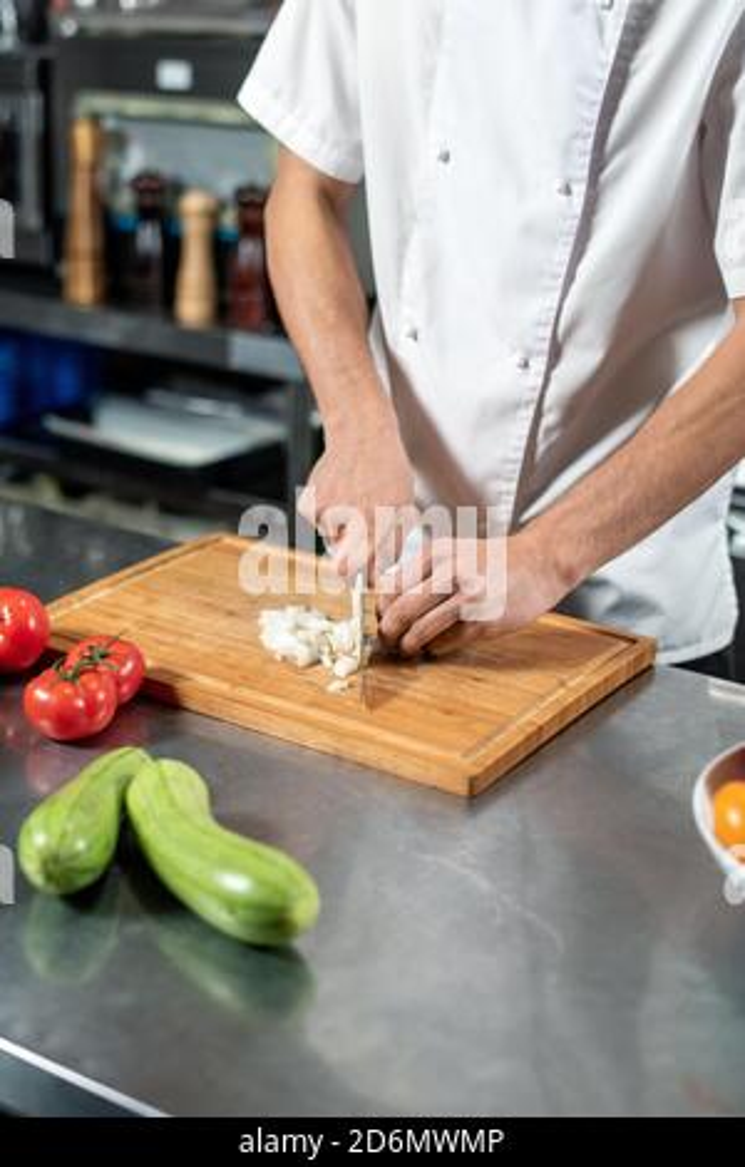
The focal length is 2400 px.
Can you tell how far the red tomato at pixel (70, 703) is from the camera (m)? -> 1.789 m
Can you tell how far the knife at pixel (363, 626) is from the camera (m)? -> 1.971 m
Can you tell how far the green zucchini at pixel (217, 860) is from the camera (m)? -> 1.566 m
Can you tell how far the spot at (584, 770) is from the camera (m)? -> 1.813 m
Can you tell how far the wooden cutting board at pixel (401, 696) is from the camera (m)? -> 1.889 m
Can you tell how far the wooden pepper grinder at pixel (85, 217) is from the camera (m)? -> 3.307 m
